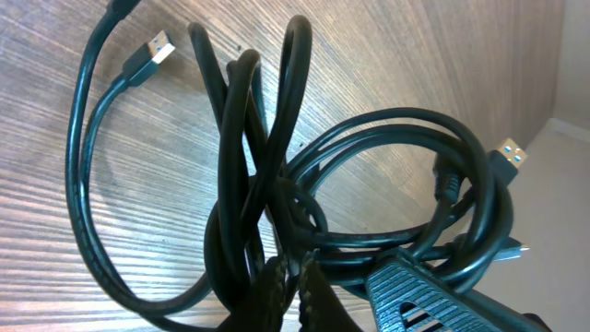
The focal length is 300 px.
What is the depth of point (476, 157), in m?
0.126
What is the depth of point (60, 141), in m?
0.171
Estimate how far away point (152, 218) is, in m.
0.232
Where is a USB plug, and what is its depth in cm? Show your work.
Pixel: (140, 65)
Opposite edges: (138, 49), (157, 69)
Span in the image = √((157 − 138)² + (69 − 49)²) = 28 px
Actual span ≈ 1.5 cm
Depth = focal length × actual span / span in the image = 300 × 1.5 / 28 = 16.1 cm
